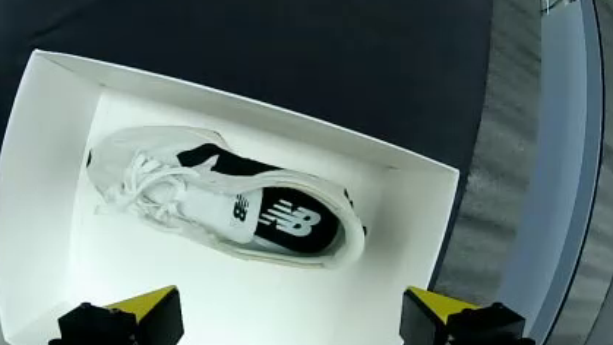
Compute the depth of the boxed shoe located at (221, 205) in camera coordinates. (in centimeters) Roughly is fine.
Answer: roughly 26cm
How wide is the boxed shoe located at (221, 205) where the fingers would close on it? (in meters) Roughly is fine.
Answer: roughly 0.09m
